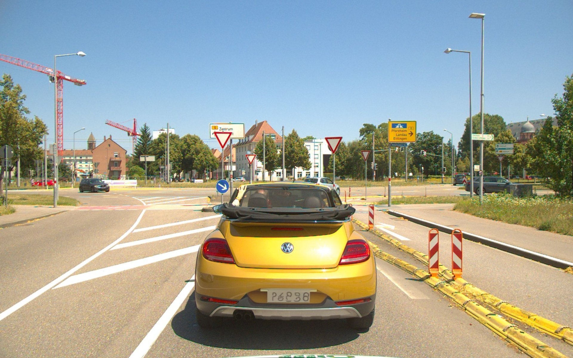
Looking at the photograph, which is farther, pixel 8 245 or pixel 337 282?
pixel 8 245

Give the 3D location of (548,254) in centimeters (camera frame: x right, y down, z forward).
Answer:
(496, 144, 929)

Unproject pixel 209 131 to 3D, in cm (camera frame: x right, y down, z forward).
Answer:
(-421, -219, 2489)

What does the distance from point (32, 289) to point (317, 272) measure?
15.3ft

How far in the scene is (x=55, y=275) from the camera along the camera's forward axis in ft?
25.8

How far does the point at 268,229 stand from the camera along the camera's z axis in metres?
4.53

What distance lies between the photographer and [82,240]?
12390 mm

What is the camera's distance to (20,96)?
120ft

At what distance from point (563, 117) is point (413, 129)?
7.23 m

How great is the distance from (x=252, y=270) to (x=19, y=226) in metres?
16.5

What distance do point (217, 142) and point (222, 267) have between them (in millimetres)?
16850

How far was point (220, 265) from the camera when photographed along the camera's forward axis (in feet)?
14.3

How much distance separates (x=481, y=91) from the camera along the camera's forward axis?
20.8 metres

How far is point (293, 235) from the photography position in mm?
4488

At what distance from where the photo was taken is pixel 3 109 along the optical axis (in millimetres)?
35198

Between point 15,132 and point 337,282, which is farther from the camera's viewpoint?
point 15,132

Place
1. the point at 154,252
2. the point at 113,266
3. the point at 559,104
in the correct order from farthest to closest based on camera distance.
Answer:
1. the point at 559,104
2. the point at 154,252
3. the point at 113,266

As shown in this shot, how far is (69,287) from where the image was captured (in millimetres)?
6882

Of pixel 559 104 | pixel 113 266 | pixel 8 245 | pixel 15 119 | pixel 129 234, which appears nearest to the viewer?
pixel 113 266

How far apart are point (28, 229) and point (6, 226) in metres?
1.45

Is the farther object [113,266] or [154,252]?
[154,252]

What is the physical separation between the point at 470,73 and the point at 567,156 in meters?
11.1

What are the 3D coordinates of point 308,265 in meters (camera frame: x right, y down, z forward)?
(0.15, 0.75, 4.27)
